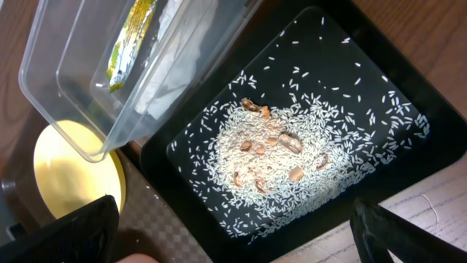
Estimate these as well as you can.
Left/right direction to push the yellow plate at (75, 181) to the black tray at (440, 150): right.
depth from camera, the yellow plate at (75, 181) vs the black tray at (440, 150): farther
